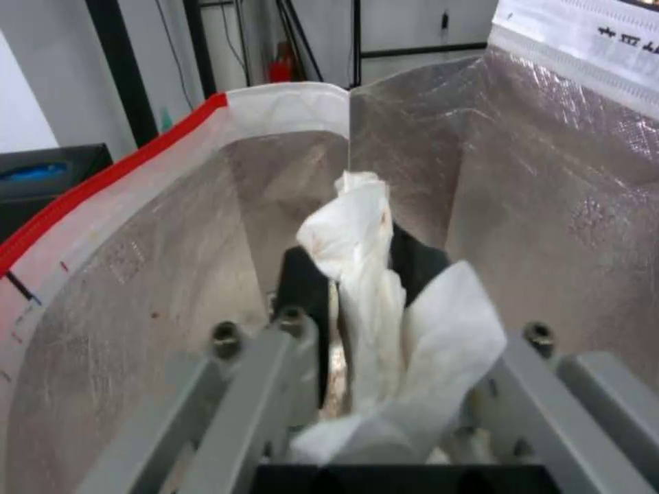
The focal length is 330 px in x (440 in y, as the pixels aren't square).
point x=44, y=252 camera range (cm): 16.4
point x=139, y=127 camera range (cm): 76.3
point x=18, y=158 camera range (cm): 61.7
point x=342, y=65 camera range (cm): 277.7
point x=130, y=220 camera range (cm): 19.7
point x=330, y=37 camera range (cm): 265.9
